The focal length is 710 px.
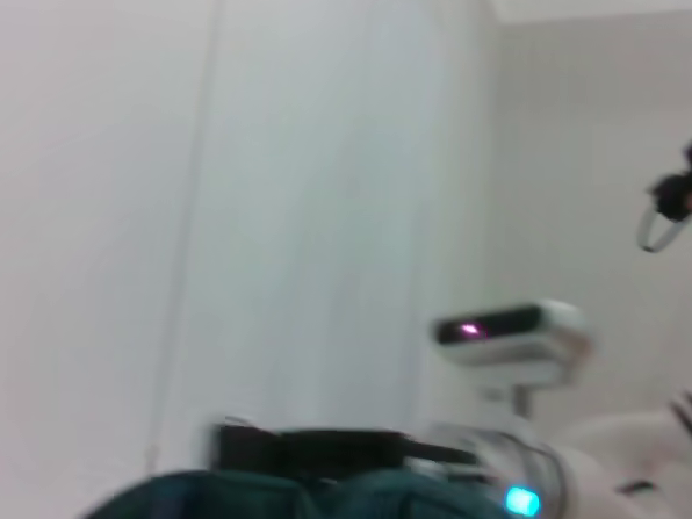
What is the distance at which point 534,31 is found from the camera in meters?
1.669

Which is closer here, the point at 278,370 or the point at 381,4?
the point at 278,370

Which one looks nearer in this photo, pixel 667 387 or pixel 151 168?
pixel 151 168

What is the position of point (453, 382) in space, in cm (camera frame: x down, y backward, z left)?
(24.6, -141.8, -21.4)

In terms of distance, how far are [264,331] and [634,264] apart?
0.973 meters

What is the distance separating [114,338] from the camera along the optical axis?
622mm

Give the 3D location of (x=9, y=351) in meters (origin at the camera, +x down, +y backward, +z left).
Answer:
(0.069, -0.532, 0.253)

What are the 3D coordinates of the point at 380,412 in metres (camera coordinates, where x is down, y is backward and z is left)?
(0.242, -1.119, -0.054)

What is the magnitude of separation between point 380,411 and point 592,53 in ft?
3.260

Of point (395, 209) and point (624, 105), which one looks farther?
point (624, 105)

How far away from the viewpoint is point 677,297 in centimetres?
146.2

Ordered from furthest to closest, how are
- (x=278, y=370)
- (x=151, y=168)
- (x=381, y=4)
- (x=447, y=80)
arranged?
1. (x=447, y=80)
2. (x=381, y=4)
3. (x=278, y=370)
4. (x=151, y=168)

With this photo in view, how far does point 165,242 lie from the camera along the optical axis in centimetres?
67.3

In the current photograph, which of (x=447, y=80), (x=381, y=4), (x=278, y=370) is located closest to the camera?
(x=278, y=370)

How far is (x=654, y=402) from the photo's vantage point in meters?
1.442

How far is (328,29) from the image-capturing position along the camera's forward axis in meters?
0.941

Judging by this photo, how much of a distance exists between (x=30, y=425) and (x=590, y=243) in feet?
4.136

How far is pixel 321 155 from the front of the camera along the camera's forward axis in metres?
0.926

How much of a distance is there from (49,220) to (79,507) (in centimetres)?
24.6

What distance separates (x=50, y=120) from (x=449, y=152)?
0.915 m

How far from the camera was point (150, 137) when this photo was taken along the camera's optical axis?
0.654m

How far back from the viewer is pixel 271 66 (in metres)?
0.824

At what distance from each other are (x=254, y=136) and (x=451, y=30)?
27.16 inches
